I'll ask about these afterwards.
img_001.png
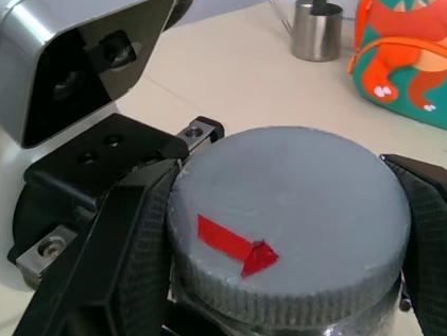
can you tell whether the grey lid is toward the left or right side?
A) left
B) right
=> B) right
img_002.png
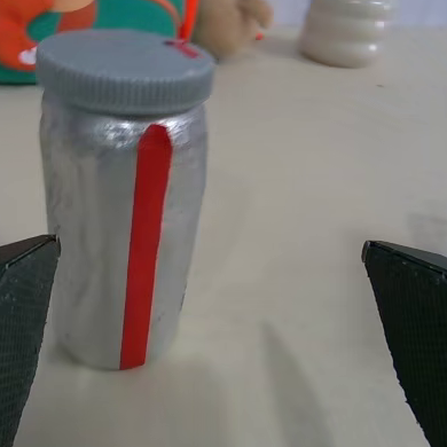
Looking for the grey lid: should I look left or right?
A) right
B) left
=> B) left
